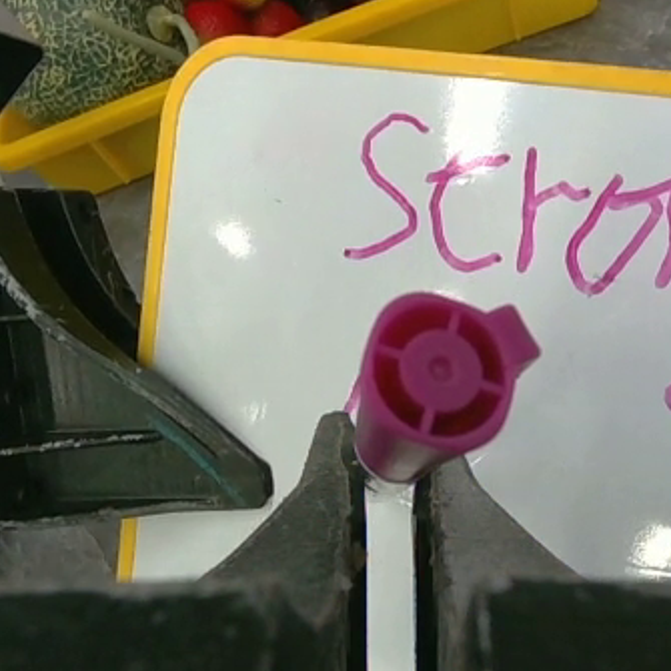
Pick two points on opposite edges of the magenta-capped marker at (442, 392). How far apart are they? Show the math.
Actual span ≈ 1.4 cm
Edges: (359, 380), (511, 402)
Span in the image = sqrt((511 - 359)^2 + (402 - 380)^2) = 154 px
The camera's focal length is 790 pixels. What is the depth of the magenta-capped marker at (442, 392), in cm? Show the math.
Distance from the camera = focal length * actual span / span in the image = 790 * 1.4 / 154 = 7.2 cm
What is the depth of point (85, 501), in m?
0.239
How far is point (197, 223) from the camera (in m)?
0.235
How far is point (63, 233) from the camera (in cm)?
25.5
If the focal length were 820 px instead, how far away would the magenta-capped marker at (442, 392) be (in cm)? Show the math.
Distance from the camera = focal length * actual span / span in the image = 820 * 1.4 / 154 = 7.5 cm
